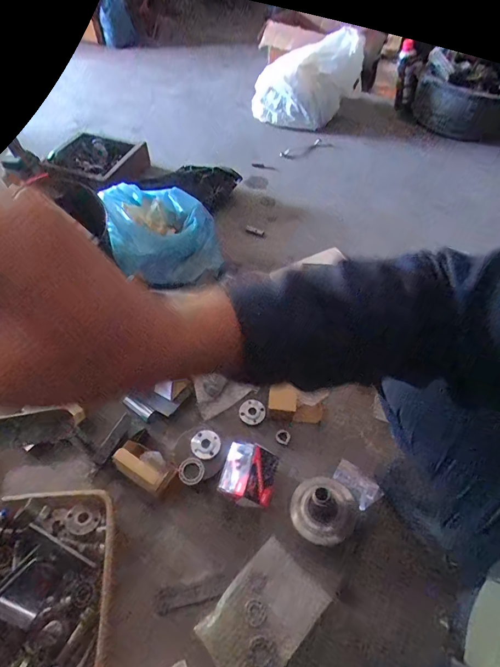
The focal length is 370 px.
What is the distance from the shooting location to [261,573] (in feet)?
2.021

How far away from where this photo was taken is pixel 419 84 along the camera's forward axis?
4.823ft

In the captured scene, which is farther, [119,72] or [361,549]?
[119,72]

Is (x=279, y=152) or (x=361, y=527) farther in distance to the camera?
(x=279, y=152)

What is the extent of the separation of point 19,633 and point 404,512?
63.5 centimetres

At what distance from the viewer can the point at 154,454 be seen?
2.207 ft

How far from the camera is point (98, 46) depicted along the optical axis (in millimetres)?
1850

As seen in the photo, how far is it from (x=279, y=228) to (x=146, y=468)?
2.356ft

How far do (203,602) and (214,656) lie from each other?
71 millimetres

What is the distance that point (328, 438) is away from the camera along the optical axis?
73.5cm

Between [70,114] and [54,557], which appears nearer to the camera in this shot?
[54,557]

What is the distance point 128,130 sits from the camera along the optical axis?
1405mm

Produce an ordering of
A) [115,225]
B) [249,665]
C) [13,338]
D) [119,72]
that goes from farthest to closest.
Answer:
[119,72] > [115,225] > [249,665] > [13,338]

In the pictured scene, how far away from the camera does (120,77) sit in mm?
1627

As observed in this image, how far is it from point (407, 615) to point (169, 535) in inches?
16.14

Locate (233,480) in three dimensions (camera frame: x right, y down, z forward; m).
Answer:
(-0.029, 0.252, 0.639)

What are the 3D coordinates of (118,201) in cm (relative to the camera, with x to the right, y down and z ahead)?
(-29.2, -29.5, 82.7)

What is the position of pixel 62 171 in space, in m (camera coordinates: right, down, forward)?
(-0.555, -0.480, 1.102)

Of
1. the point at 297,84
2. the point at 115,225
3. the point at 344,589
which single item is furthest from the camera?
the point at 297,84

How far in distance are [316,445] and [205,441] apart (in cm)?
21.8

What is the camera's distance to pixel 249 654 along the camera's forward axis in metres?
0.561

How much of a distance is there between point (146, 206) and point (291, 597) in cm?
87.9

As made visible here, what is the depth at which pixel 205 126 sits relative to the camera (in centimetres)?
149.0
